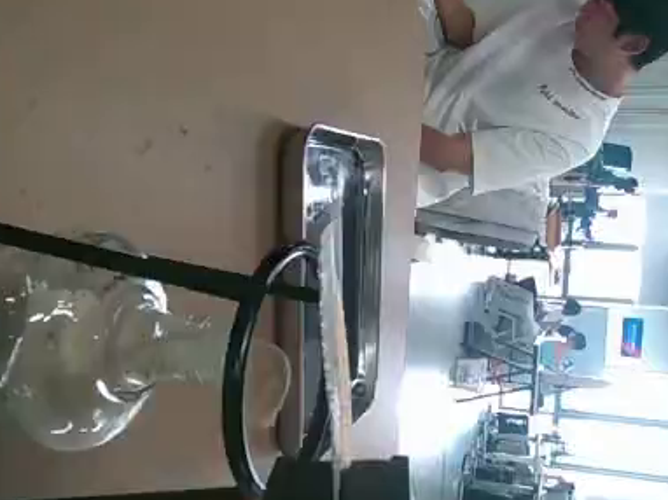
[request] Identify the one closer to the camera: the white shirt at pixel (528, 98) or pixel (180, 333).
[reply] Pixel (180, 333), it seems.
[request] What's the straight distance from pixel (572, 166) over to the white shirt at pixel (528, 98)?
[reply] They're about 0.18 m apart.
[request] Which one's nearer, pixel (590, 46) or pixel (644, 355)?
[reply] Pixel (590, 46), it seems.
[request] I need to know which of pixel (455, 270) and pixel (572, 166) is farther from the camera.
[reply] Pixel (455, 270) is more distant.
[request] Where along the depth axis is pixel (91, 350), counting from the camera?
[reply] I'd say 0.23 m.
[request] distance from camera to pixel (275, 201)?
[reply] Roughly 0.49 m.
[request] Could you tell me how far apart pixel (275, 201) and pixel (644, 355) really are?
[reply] Just about 5.79 m.
